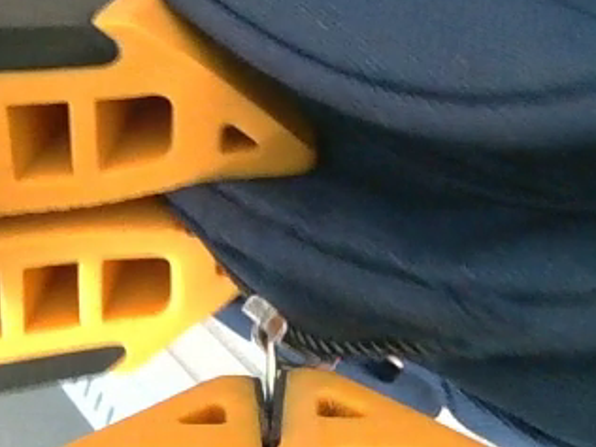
Kindly provide the distance between the spot at pixel (278, 302) and the spot at pixel (380, 342). Use inches. Number only.

0.6

Does the spot at pixel (306, 185) sit beyond the 9 in mark from the camera? (yes/no)

No.

the depth at the spot at pixel (187, 198)? Use inches. Number only.

3.8

Does the gap between the lens and the spot at pixel (278, 302) exceed 2 in? (yes/no)

Yes.

Say the depth of the spot at pixel (266, 251). Use inches. Number only.

3.8

